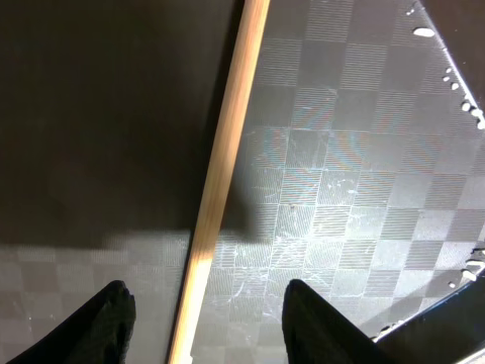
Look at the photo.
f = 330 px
would 0.03m of forward travel leave the gripper short of the chopstick at (x=219, y=182) -> no
What lateral offset do the fingertips have to make up to be aligned with the chopstick at (x=219, y=182)? I need it in m. Tell me briefly. -> Estimate: 0.006m right.
How much up-down offset separates the chopstick at (x=219, y=182) from the TCP's approach line in the tool frame? I need it in m. Tell me briefly. -> Target offset 0.028m up.
